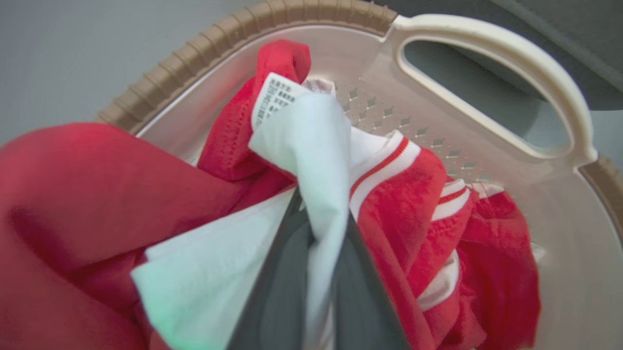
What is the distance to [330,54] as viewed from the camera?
139mm

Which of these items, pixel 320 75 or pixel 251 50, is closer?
pixel 251 50

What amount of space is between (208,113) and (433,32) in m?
0.124

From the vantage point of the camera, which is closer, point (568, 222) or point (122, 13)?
point (568, 222)

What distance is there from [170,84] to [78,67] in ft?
0.814

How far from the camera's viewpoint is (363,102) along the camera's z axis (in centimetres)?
16.3

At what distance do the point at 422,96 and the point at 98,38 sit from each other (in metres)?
0.353

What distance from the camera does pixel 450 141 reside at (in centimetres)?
15.0

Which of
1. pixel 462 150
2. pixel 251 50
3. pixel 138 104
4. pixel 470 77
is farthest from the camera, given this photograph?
pixel 470 77

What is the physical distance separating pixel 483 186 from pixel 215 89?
17.6 cm

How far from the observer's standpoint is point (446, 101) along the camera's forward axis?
0.135 meters

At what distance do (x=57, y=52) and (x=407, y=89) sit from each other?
372 mm

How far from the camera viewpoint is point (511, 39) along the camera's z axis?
93 millimetres

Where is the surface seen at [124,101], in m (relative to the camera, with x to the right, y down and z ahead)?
(-0.084, -0.038, 0.102)

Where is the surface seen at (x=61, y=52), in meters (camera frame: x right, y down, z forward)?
(-0.284, -0.151, 0.244)

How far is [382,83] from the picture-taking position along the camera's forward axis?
14.5 centimetres

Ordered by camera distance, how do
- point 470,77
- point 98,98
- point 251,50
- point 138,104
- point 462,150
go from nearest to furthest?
point 138,104
point 251,50
point 462,150
point 98,98
point 470,77

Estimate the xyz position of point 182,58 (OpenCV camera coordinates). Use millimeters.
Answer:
(-62, -61, 110)

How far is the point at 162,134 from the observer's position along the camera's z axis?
4.76 inches

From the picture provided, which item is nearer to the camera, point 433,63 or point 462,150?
point 462,150

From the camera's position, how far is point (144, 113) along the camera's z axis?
0.110 m

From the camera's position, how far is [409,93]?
14.2 centimetres

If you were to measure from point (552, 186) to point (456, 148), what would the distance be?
5.4cm
